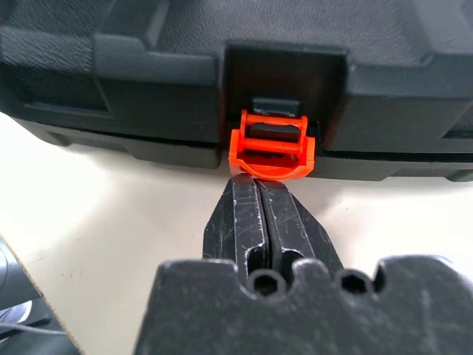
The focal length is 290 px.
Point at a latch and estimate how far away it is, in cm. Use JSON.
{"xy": [271, 146], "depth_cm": 9.8}
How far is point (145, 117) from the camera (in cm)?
10.0
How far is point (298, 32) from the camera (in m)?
0.09
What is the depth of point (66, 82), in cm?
9.4
